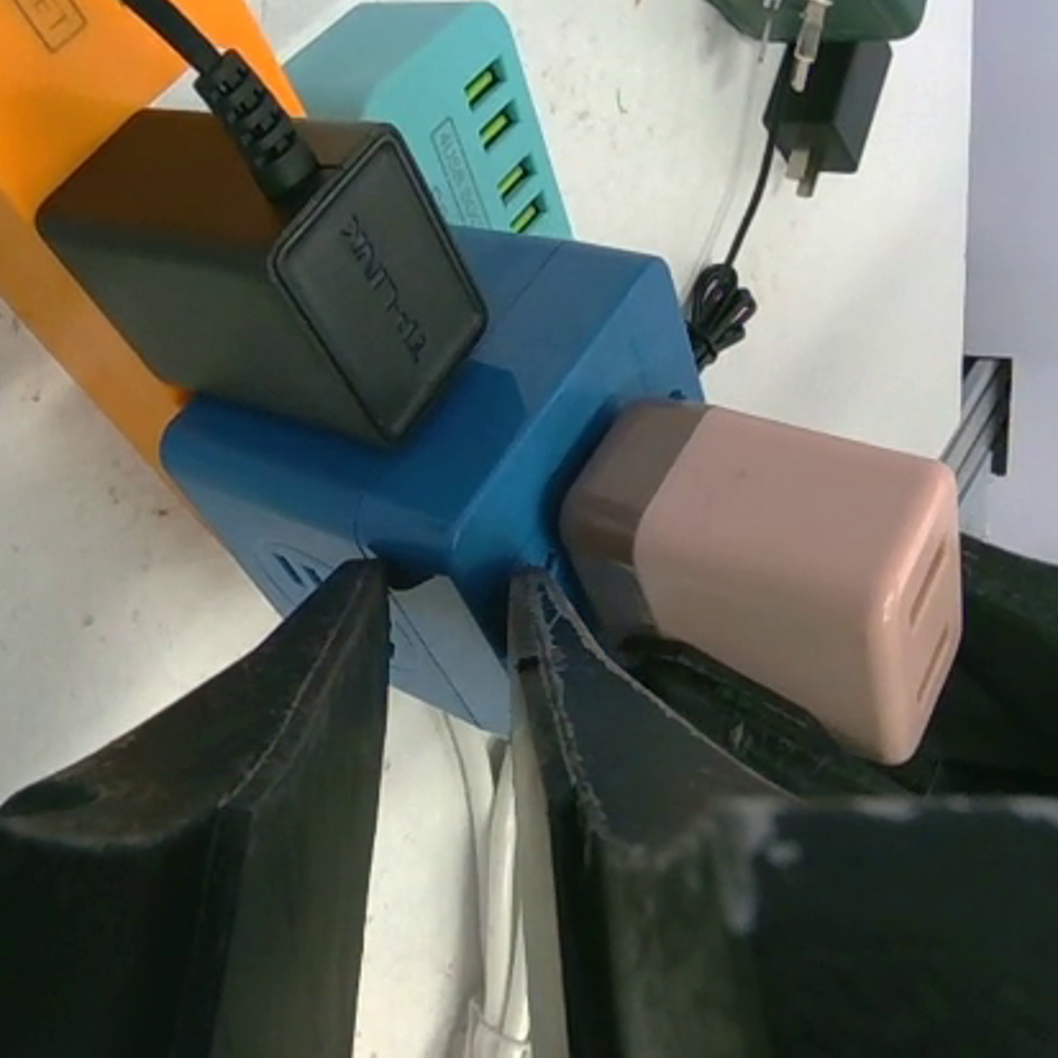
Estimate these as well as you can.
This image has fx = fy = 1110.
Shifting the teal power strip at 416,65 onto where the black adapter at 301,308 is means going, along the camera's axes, 0.3 in to the left, 2.1 in down and 3.0 in back.
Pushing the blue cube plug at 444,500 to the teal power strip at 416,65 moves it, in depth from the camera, farther
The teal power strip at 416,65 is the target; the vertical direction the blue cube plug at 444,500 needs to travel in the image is up.
